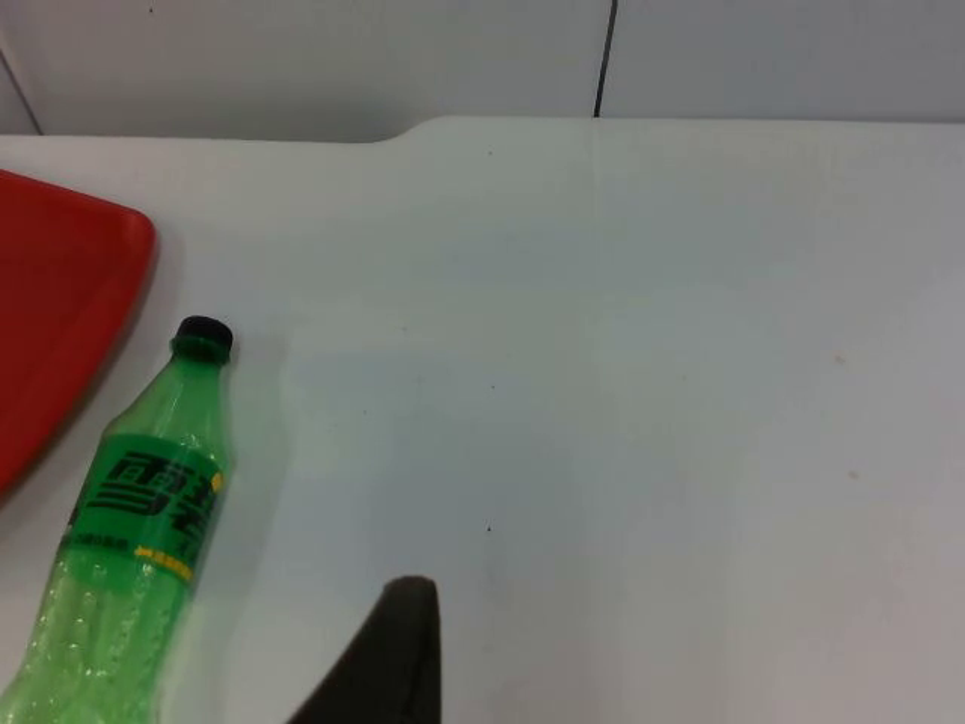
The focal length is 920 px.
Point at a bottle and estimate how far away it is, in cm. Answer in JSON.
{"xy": [125, 564], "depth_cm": 41.2}
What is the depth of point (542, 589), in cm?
46.8
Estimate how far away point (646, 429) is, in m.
0.519
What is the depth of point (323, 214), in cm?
60.0
